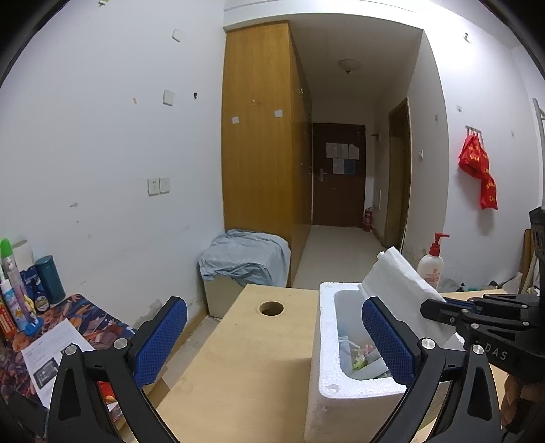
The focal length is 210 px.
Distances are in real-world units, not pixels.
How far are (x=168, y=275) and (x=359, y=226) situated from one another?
12.308 ft

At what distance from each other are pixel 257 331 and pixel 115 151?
91.6cm

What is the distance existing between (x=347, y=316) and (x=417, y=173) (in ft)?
7.159

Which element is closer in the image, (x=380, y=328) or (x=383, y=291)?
(x=380, y=328)

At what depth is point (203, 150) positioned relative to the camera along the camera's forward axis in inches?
53.83

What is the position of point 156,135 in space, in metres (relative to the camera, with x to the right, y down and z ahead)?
(-0.630, -0.547, 0.901)

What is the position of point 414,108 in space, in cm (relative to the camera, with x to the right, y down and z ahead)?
(150.4, -138.1, 154.4)

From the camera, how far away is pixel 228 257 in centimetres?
140.8

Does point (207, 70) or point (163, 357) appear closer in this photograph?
point (163, 357)

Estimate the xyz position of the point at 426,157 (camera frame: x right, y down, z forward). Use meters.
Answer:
(1.452, -0.762, 1.500)

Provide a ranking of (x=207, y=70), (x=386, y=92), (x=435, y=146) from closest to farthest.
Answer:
(x=207, y=70)
(x=435, y=146)
(x=386, y=92)

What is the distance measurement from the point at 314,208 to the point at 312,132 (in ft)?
5.003

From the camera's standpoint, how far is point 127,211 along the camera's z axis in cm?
80.4

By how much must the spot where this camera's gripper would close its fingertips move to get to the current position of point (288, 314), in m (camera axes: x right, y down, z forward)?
(0.035, 0.146, 0.341)

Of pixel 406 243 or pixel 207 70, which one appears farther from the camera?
pixel 406 243

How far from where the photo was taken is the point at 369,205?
150.70 inches

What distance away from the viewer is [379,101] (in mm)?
2684

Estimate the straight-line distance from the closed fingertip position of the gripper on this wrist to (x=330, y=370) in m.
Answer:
0.091

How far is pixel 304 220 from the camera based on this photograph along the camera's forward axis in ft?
8.731

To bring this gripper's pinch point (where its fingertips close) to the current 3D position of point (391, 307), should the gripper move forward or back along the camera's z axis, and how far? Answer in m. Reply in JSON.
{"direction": "forward", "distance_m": 0.046}

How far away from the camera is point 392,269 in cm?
18.7

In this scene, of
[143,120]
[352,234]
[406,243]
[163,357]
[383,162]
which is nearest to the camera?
[163,357]

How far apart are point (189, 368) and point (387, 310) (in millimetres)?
358

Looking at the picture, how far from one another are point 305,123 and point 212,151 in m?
1.485

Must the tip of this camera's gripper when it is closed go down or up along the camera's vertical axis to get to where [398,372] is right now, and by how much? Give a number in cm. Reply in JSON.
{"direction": "down", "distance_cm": 2.2}

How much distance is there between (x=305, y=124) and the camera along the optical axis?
248.4cm

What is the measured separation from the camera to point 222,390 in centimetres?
26.5
